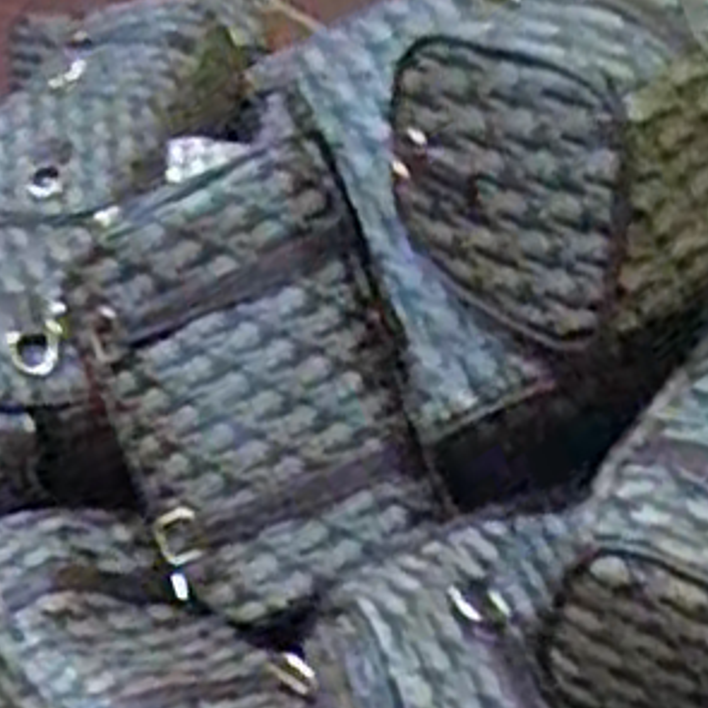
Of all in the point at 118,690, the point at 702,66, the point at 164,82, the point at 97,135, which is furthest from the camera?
the point at 164,82

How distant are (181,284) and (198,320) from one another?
0.019 meters

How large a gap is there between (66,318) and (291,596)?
0.588ft

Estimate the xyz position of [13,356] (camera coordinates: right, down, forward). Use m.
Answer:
(-0.176, 0.001, 0.818)

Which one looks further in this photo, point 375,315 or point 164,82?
point 164,82

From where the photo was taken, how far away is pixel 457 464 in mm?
763

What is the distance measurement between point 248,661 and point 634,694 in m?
0.237

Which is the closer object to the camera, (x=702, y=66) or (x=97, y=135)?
(x=702, y=66)

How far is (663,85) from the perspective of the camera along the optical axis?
599 millimetres

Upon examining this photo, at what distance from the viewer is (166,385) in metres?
0.777

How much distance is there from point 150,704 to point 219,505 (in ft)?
0.347

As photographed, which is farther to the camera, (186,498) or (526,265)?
(186,498)

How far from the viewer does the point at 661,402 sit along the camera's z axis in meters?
0.642

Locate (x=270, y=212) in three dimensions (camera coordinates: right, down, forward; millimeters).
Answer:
(-40, -68, 767)

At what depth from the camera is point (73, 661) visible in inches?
29.58

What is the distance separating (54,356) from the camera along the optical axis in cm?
80.8

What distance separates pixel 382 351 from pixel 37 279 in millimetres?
193

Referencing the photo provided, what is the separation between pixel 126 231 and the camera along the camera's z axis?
770mm

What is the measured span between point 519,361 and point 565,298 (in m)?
0.071

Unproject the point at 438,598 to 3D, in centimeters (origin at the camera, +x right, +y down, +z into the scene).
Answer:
(3.5, 10.2, 66.7)

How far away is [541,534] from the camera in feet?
2.321

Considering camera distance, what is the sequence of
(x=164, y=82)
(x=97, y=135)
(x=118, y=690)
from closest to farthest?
(x=118, y=690) → (x=97, y=135) → (x=164, y=82)

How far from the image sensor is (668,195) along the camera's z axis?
2.005ft
